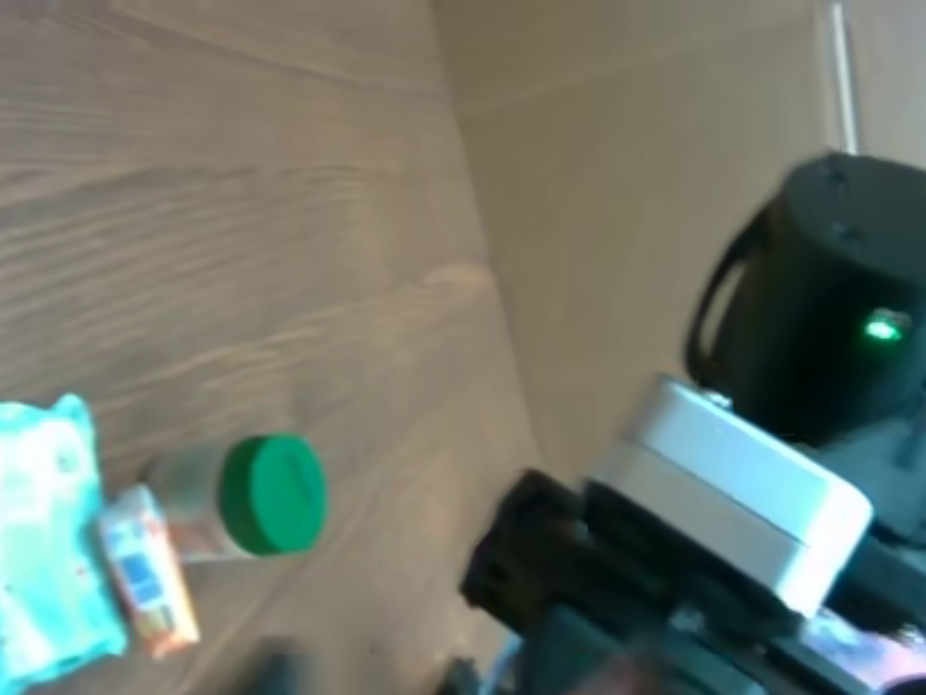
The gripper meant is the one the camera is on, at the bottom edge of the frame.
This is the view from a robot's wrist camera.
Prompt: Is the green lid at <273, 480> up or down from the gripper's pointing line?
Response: In gripper coordinates, the vertical direction toward the green lid at <273, 480> is down.

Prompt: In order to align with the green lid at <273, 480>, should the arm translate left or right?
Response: Confirmed: left.

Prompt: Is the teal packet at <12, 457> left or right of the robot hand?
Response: Left, no doubt.

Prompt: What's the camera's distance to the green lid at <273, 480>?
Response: Its depth is about 39.0 cm.

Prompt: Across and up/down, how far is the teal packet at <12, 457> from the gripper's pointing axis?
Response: The sideways and vertical offset from the gripper's axis to the teal packet at <12, 457> is 19.4 cm left and 9.1 cm down.

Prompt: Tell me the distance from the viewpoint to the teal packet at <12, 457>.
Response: The camera is 32.9 cm from the teal packet at <12, 457>.

